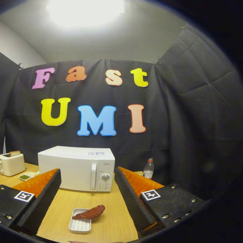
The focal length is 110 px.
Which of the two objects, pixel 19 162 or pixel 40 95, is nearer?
pixel 19 162

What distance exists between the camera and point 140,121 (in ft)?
3.30

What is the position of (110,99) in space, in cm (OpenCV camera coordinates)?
(-9.7, -23.0, 100.3)

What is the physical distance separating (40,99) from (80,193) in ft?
3.43

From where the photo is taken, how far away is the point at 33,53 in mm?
1423

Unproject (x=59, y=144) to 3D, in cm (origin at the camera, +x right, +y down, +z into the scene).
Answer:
(-52.7, 23.1, 83.5)

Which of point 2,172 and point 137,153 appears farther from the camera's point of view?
point 137,153

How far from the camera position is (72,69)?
1.03 metres

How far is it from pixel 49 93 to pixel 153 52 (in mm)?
2344

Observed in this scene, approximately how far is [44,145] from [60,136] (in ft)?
0.66

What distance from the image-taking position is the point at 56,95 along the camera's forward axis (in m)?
0.93

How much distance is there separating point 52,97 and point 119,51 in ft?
6.47

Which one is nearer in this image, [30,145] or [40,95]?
[30,145]

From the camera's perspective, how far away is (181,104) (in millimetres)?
889

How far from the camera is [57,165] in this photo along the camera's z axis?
16.70 inches

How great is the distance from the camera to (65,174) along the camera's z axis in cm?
42.9

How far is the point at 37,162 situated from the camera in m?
0.74
